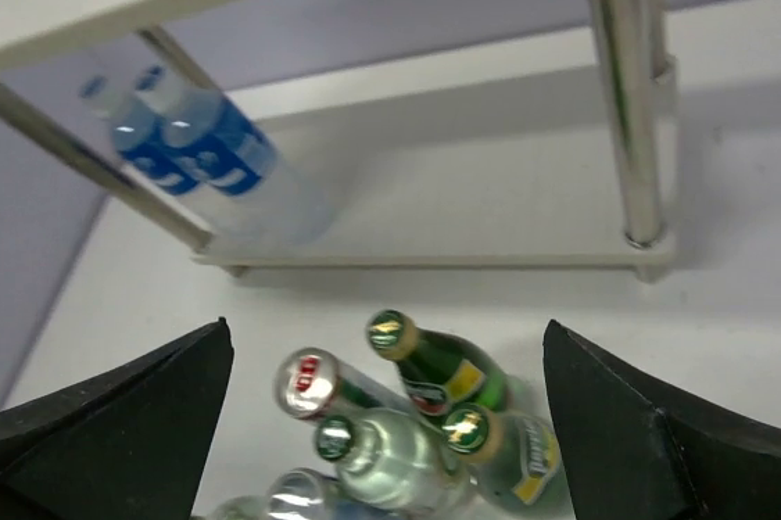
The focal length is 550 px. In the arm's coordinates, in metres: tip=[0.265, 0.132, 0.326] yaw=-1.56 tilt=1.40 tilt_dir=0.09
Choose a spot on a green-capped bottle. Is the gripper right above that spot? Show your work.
Green-capped bottle: pixel (511, 452)
Where the gripper would land: (586, 486)
Gap right in the image: about -0.015 m
Gap up in the image: about 0.000 m
Image right, in the arm's axes = (cos(yaw), sin(yaw)) = (cos(-1.56), sin(-1.56)) = (0.011, -1.000)
Image up, in the arm's axes = (-sin(yaw), cos(yaw)) = (1.000, 0.011)
Move = gap right * image right + gap up * image up = -0.015 * (0.011, -1.000) + 0.000 * (1.000, 0.011) = (0.000, 0.015) m
Target = tip + move = (0.265, 0.132) + (0.000, 0.015) = (0.265, 0.147) m
Length of the move = sqrt(0.000^2 + 0.015^2) = 0.015 m
Lined up (within 0.02 m)? 0.015 < 0.02, so yes
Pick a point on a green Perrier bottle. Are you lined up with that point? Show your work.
Green Perrier bottle: pixel (445, 372)
Where the gripper would land: (586, 486)
Gap right in the image: about -0.058 m
Gap up in the image: about 0.057 m
Image right, in the arm's axes = (cos(yaw), sin(yaw)) = (cos(-1.56), sin(-1.56)) = (0.011, -1.000)
Image up, in the arm's axes = (-sin(yaw), cos(yaw)) = (1.000, 0.011)
Move = gap right * image right + gap up * image up = -0.058 * (0.011, -1.000) + 0.057 * (1.000, 0.011) = (0.056, 0.059) m
Target = tip + move = (0.265, 0.132) + (0.056, 0.059) = (0.321, 0.191) m
Length of the move = sqrt(0.056^2 + 0.059^2) = 0.081 m
Lined up (within 0.02 m)? 0.081 >= 0.02, so no
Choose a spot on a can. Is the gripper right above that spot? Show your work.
Can: pixel (311, 515)
Where the gripper would land: (586, 486)
Gap right in the image: about -0.149 m
Gap up in the image: about -0.025 m
Image right, in the arm's axes = (cos(yaw), sin(yaw)) = (cos(-1.56), sin(-1.56)) = (0.011, -1.000)
Image up, in the arm's axes = (-sin(yaw), cos(yaw)) = (1.000, 0.011)
Move = gap right * image right + gap up * image up = -0.149 * (0.011, -1.000) + (-0.025) * (1.000, 0.011) = (-0.027, 0.149) m
Target = tip + move = (0.265, 0.132) + (-0.027, 0.149) = (0.238, 0.281) m
Length of the move = sqrt((-0.027)^2 + 0.149^2) = 0.151 m
Lined up (within 0.02 m)? 0.151 >= 0.02, so no
